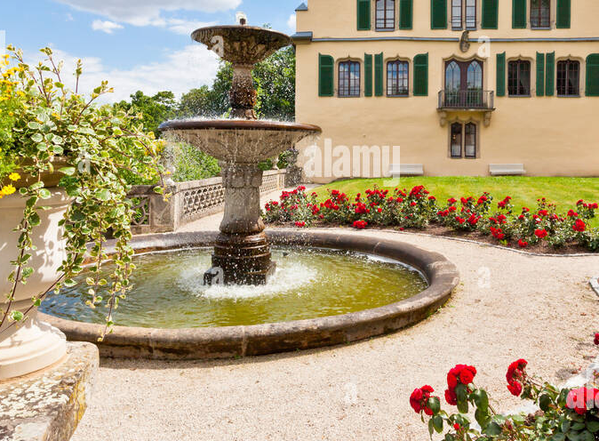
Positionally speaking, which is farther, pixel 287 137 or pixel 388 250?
pixel 388 250

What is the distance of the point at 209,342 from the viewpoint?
4292 millimetres

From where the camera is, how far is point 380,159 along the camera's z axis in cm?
2329

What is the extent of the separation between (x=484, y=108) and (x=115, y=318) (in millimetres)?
20512

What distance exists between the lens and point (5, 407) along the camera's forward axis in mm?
1648

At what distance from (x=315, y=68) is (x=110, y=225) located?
2241cm

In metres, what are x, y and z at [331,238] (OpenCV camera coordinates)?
(0.61, 0.31, 8.64)

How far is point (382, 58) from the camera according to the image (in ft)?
74.3

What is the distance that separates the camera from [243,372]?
412cm

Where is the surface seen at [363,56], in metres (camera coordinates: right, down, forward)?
(3.08, -7.71, 22.79)

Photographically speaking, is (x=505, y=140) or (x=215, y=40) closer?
(x=215, y=40)

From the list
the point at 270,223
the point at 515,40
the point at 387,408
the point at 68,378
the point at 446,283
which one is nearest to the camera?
the point at 68,378

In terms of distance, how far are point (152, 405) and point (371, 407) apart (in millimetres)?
1528

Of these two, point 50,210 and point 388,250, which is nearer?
point 50,210

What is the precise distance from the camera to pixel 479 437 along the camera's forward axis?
241 centimetres

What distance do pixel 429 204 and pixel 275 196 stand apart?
8.25 metres

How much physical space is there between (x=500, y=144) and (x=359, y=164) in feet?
22.3

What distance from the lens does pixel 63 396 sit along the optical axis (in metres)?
1.72

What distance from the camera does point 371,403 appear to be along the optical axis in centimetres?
353

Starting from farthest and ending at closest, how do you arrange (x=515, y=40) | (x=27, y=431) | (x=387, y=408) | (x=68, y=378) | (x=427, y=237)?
1. (x=515, y=40)
2. (x=427, y=237)
3. (x=387, y=408)
4. (x=68, y=378)
5. (x=27, y=431)

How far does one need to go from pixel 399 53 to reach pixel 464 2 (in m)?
3.88

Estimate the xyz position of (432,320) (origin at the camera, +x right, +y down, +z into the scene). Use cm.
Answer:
(144, 106, 518)

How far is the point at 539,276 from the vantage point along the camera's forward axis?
6.79 metres
